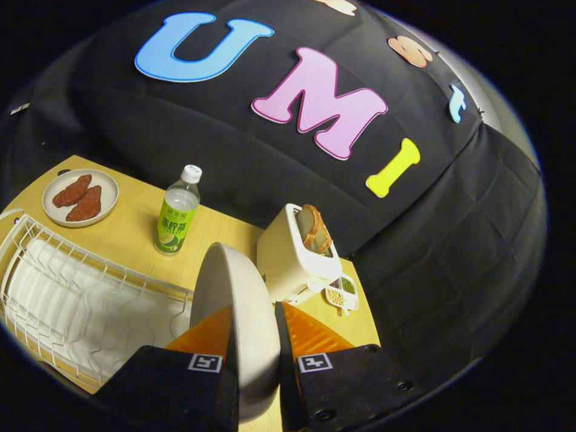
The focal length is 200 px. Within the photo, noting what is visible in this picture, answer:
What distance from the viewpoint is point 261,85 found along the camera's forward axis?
37.9 cm

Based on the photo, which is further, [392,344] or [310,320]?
[392,344]

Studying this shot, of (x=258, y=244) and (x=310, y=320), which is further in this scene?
(x=258, y=244)

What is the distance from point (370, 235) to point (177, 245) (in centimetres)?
89.2

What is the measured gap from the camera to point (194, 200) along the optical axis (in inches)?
11.03

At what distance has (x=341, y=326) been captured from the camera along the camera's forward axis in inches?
17.30

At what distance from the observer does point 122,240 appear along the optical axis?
280mm

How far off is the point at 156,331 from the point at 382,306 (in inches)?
39.66

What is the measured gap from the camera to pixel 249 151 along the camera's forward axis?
0.501 meters

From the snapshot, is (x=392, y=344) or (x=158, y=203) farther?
(x=392, y=344)

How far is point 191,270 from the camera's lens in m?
0.339

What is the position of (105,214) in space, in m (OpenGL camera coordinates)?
(-0.359, 0.009, -0.269)

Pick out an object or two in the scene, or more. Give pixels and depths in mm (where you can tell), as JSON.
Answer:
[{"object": "plate", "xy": [238, 313], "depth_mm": 92}, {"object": "small divided dish", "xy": [343, 291], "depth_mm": 541}, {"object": "white wire rack", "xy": [69, 295]}, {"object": "wooden table", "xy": [135, 223], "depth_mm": 327}, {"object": "green-labelled bottle", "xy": [178, 210], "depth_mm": 263}, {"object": "white toaster", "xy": [292, 254], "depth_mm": 335}]

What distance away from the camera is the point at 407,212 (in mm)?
908

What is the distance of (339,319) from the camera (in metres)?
0.461

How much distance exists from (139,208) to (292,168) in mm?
433

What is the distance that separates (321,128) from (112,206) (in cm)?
56.2

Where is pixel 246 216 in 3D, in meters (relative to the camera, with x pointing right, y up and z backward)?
(-0.137, -0.002, -0.653)
